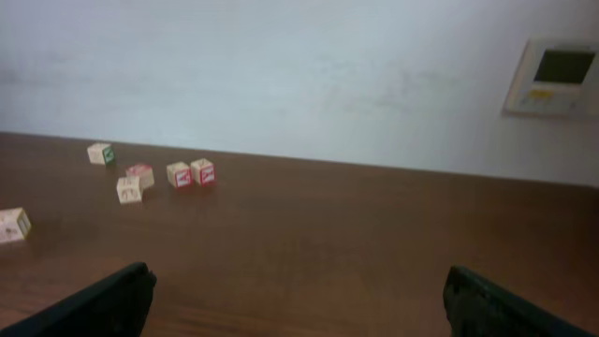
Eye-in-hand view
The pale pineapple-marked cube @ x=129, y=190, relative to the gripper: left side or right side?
left

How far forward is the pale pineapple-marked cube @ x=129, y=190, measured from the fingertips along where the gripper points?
around 331 mm

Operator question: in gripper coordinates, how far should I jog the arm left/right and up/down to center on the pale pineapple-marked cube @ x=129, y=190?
257 mm left, then 152 mm down

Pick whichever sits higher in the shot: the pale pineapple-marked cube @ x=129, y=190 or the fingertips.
the pale pineapple-marked cube @ x=129, y=190

